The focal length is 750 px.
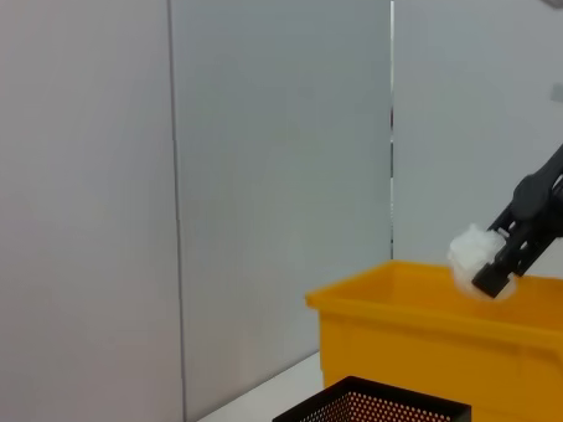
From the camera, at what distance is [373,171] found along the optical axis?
874 millimetres

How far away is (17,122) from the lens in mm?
468

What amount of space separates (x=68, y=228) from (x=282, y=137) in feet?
0.859

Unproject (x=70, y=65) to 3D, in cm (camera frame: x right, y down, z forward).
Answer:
(-14.0, -9.6, 49.8)

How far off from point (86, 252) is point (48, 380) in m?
0.088

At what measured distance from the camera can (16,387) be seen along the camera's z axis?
48.3 centimetres

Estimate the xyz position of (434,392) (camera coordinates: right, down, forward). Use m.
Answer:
(0.101, 0.120, 0.505)

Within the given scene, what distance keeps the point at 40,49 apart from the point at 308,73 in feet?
1.050

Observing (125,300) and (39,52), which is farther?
(125,300)

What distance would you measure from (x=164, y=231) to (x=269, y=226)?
142mm

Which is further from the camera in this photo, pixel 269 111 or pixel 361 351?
pixel 269 111

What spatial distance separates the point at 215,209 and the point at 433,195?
357mm

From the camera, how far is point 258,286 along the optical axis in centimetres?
69.4

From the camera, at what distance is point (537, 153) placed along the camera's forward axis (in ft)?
2.749

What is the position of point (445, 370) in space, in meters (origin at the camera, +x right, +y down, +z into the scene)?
(0.106, 0.103, 0.494)

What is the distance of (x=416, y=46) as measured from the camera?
0.885 m

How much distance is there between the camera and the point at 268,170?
696 millimetres

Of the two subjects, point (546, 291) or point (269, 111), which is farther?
point (269, 111)

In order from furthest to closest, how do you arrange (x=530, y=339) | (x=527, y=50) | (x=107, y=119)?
(x=527, y=50) → (x=107, y=119) → (x=530, y=339)

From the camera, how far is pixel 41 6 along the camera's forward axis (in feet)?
1.565

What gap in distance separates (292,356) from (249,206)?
6.75 inches

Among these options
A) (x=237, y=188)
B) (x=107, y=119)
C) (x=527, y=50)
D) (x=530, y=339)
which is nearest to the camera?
(x=530, y=339)

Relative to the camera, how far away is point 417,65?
887 millimetres
